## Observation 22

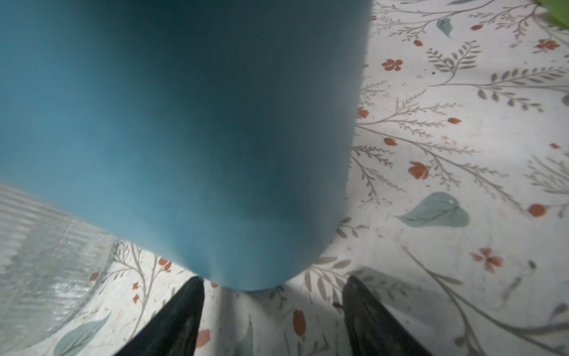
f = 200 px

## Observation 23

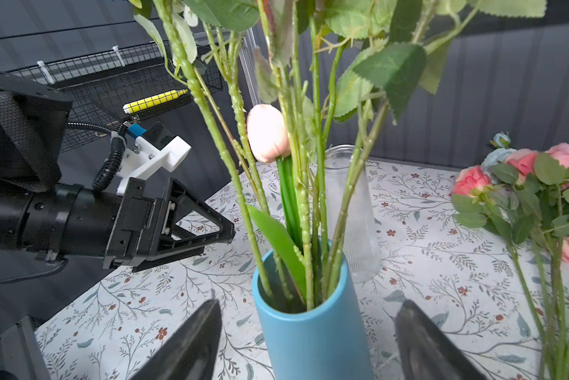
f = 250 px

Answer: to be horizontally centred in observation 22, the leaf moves left.
